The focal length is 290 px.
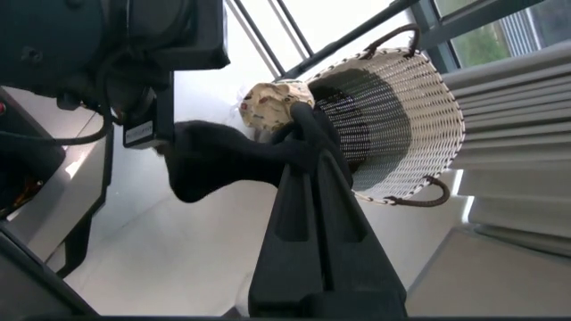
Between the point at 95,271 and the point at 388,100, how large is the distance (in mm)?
958

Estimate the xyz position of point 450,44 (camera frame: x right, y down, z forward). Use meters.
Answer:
(0.763, -0.536, 1.304)

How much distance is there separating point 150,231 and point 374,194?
62.8 cm

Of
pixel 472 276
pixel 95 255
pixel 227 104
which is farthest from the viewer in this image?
pixel 472 276

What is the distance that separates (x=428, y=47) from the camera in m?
1.251

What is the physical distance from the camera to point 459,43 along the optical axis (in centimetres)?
129.1

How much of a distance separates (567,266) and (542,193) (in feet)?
0.939

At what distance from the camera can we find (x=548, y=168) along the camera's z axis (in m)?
1.075

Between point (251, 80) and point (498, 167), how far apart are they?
1071 mm

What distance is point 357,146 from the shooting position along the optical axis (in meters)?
1.018

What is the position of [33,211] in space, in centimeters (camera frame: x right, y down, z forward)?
(-45.4, 9.2, 51.6)

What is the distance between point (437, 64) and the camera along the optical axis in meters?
1.338

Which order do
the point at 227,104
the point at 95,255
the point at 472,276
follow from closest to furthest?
1. the point at 95,255
2. the point at 227,104
3. the point at 472,276

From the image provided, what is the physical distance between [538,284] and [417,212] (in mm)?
487

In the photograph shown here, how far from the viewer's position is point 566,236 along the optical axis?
1.186m

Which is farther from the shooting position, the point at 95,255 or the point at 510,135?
the point at 510,135

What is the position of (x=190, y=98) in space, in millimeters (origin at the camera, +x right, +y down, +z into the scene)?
(-281, -190, 873)

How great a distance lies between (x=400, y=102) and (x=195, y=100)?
24.16 inches

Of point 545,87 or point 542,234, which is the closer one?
point 545,87

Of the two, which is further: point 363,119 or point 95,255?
point 363,119

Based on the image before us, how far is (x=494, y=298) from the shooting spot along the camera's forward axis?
1108 mm

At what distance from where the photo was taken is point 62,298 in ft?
1.031

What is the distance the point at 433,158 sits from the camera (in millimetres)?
767
